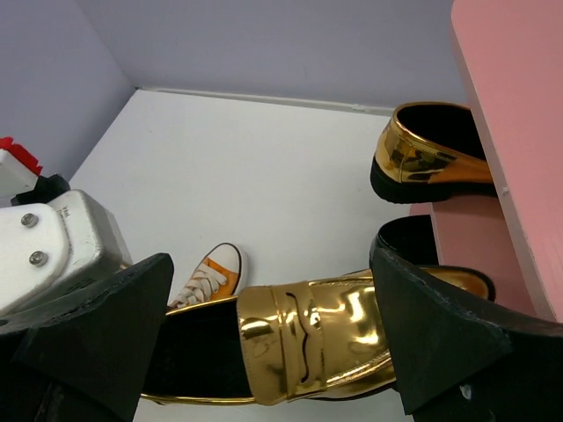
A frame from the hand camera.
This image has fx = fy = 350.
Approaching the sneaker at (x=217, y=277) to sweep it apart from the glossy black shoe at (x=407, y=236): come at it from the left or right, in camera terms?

Right.

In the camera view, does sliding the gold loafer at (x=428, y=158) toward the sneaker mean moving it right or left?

Left.

